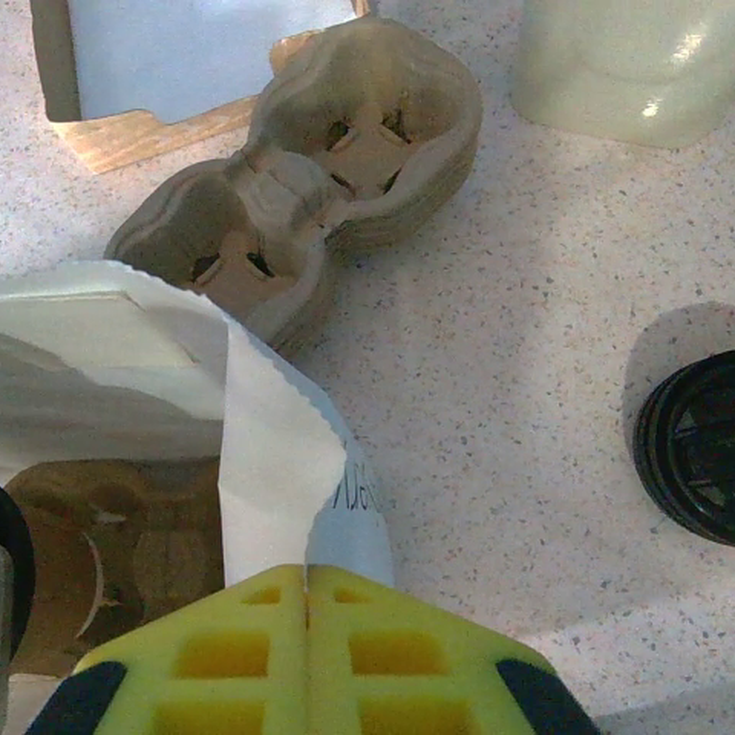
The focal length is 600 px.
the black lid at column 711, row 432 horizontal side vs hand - Right
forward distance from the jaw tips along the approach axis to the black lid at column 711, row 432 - 173mm
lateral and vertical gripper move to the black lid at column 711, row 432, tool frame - Right 193mm, down 77mm
